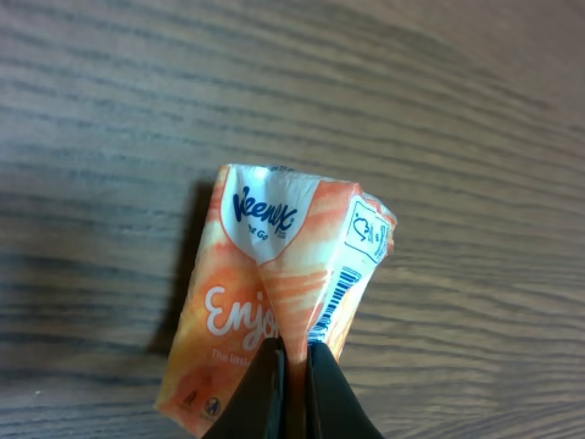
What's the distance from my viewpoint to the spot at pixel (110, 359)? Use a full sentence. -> The spot at pixel (110, 359) appears at a camera distance of 4.8 in.
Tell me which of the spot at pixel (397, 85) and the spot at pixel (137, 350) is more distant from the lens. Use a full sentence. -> Comparing the spot at pixel (397, 85) with the spot at pixel (137, 350), the object at greater depth is the spot at pixel (397, 85).
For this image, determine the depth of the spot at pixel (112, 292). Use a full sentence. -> Looking through the camera, the spot at pixel (112, 292) is about 4.8 in away.
